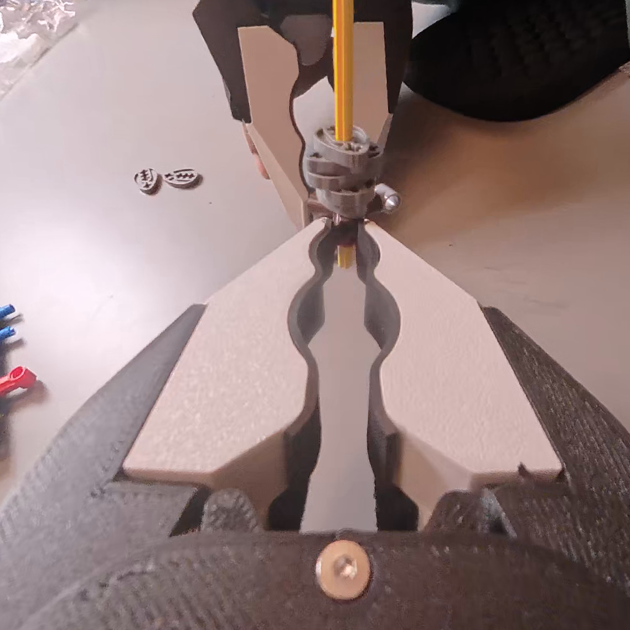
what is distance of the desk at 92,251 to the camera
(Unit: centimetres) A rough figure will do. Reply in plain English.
The distance from the camera to the desk at 92,251 is 26 centimetres.
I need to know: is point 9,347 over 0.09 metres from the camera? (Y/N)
Y
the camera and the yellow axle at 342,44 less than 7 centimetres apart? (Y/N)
N
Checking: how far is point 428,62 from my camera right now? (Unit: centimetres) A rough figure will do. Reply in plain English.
From where the picture was taken, point 428,62 is about 29 centimetres away.
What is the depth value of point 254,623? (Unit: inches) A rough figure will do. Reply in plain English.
In this image, the depth of point 254,623 is roughly 2 inches.
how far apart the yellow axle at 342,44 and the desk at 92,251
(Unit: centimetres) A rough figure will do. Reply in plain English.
The distance of the yellow axle at 342,44 from the desk at 92,251 is about 21 centimetres.
